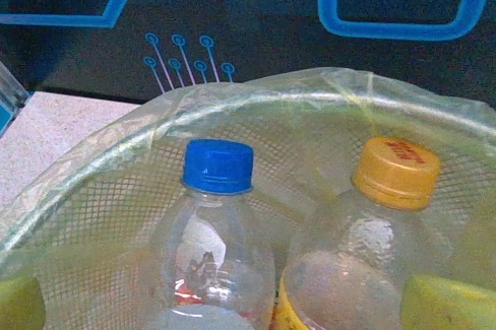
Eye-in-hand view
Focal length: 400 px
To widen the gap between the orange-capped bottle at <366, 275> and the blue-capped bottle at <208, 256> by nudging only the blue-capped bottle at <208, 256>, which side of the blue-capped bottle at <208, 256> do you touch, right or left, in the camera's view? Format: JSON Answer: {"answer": "right"}
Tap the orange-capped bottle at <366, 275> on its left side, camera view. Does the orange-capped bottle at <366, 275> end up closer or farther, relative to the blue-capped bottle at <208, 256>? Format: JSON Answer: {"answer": "farther"}
